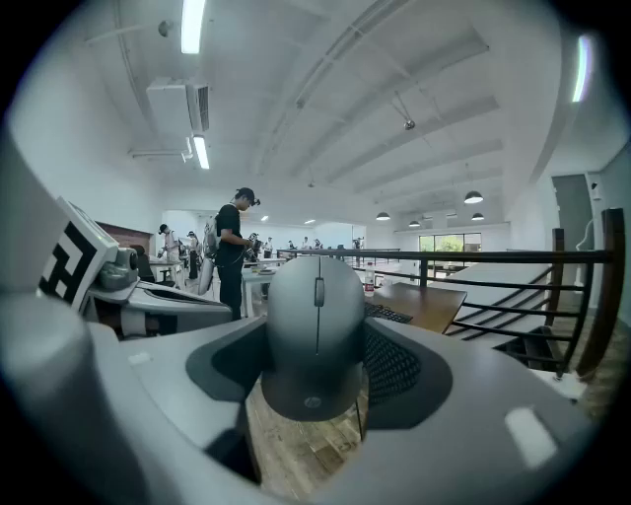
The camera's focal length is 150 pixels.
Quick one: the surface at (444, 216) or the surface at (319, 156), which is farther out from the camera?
the surface at (444, 216)
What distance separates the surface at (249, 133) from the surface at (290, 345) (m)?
3.67 m
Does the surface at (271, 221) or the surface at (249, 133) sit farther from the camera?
the surface at (271, 221)
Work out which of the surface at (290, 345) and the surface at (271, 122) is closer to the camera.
the surface at (290, 345)
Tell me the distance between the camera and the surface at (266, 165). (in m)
3.59 m
